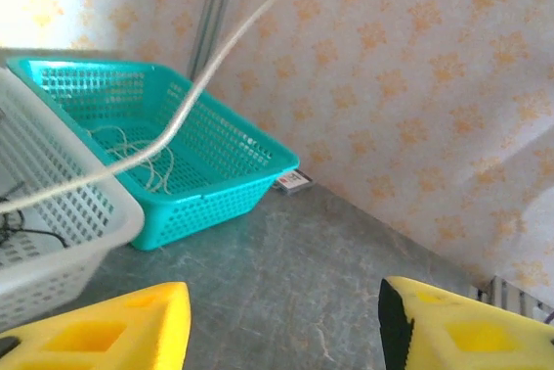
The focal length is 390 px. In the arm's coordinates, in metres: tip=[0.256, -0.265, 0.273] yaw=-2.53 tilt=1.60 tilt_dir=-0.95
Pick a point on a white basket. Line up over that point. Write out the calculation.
White basket: pixel (39, 275)
Spot straight below the gripper: below the picture
Error right in the picture ≈ -0.115 m
Error up in the picture ≈ 0.123 m
Picture right, in the arm's axes = (cos(yaw), sin(yaw)) = (cos(-2.53), sin(-2.53)) = (-0.819, -0.574)
Picture up, in the arm's axes = (-sin(yaw), cos(yaw)) = (0.574, -0.819)
Move = error right × picture right + error up × picture up = -0.115 × (-0.819, -0.574) + 0.123 × (0.574, -0.819) = (0.165, -0.035) m
New position = tip + move = (0.256, -0.265) + (0.165, -0.035) = (0.421, -0.300) m
Length of the move = √(0.165² + (-0.035)²) = 0.169 m
Lined up already (within 0.02 m)? 0.169 ≥ 0.02, so no
